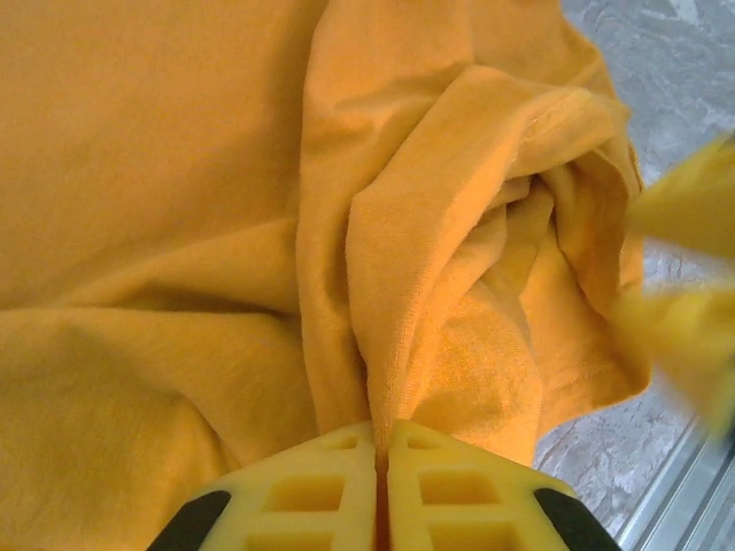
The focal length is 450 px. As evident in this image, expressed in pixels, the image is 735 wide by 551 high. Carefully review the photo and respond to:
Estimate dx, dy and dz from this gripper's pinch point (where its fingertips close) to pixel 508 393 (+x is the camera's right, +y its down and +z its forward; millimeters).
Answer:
(29, -8, 10)

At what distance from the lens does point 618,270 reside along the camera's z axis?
174 mm

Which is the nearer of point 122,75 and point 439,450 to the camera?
point 439,450

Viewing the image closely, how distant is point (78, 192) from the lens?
0.390ft

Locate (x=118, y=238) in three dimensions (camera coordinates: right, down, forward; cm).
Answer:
(-7.0, -1.0, 12.3)

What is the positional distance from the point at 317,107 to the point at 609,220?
0.386 ft

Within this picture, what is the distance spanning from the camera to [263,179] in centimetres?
14.2

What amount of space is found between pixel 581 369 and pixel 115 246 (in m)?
0.182

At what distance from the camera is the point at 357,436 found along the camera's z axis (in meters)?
0.081

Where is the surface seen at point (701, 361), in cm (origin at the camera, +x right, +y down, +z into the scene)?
(7.3, 1.9, 10.0)

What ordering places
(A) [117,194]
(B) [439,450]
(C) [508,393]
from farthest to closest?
(A) [117,194]
(C) [508,393]
(B) [439,450]

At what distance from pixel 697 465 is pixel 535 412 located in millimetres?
226

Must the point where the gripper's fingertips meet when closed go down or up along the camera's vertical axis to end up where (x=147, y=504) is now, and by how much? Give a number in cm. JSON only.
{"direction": "down", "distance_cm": 2.4}

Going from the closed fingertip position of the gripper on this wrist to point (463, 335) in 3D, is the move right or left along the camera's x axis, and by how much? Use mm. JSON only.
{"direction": "right", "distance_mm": 20}

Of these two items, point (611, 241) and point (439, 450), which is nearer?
point (439, 450)

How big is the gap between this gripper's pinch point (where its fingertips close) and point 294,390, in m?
0.038

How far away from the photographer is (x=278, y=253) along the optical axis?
5.13 inches

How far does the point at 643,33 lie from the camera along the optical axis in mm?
250

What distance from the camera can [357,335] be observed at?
0.317 ft

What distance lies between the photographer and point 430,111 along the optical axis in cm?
13.0

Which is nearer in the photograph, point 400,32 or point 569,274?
point 400,32

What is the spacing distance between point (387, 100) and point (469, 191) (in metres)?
0.053

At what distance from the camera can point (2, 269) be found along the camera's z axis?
0.364 ft

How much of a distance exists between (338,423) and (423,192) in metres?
0.056

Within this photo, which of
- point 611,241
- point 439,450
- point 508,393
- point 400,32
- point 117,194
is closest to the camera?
point 439,450

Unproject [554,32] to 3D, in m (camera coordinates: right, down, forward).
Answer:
(0.076, -0.103, 0.188)

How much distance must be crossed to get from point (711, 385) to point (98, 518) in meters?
0.152
